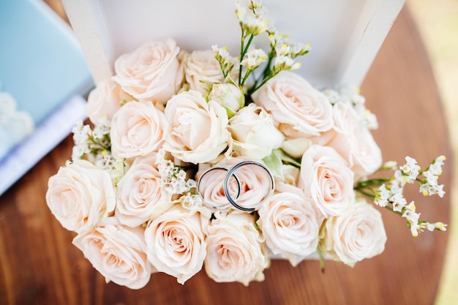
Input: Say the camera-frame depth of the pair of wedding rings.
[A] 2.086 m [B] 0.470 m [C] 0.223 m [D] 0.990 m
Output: [C]
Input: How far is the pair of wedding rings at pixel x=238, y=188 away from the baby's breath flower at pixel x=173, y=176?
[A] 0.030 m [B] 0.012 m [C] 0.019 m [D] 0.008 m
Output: [A]
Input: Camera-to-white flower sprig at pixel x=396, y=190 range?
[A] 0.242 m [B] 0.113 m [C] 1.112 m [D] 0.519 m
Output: [A]
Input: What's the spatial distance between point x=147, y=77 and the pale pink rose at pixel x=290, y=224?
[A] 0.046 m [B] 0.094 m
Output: [B]
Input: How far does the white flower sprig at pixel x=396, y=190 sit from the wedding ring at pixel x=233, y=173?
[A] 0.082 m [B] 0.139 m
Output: [A]
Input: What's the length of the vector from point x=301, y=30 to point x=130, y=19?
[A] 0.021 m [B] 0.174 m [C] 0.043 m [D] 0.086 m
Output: [D]
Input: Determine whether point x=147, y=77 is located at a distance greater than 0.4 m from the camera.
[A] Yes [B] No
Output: [B]
